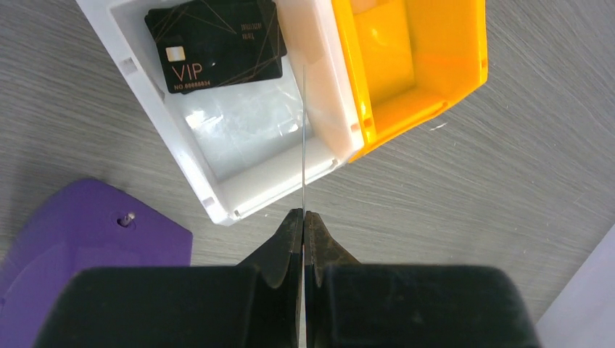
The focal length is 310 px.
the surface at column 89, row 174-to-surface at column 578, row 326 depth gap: 50.1 cm
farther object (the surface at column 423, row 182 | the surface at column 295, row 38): the surface at column 423, row 182
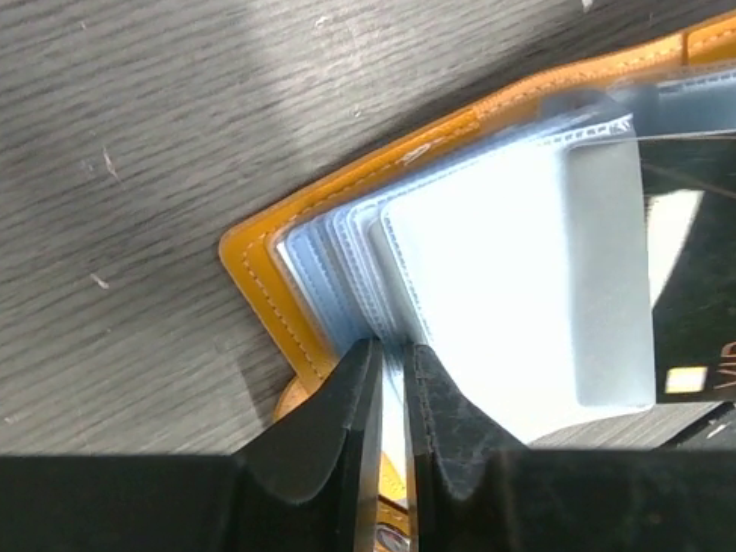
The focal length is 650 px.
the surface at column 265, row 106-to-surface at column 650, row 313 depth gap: 3.1 cm
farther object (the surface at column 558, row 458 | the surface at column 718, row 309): the surface at column 718, row 309
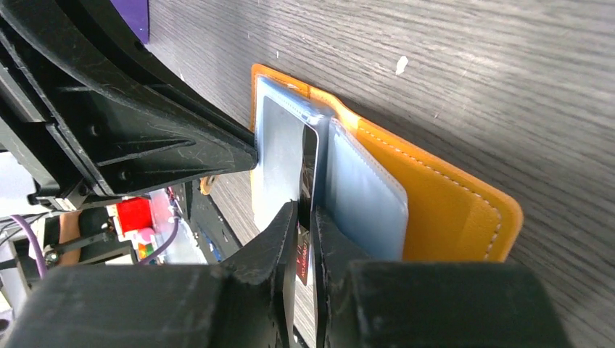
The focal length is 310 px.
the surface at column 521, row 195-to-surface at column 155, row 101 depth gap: 6.6 cm
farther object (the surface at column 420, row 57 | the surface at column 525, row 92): the surface at column 420, row 57
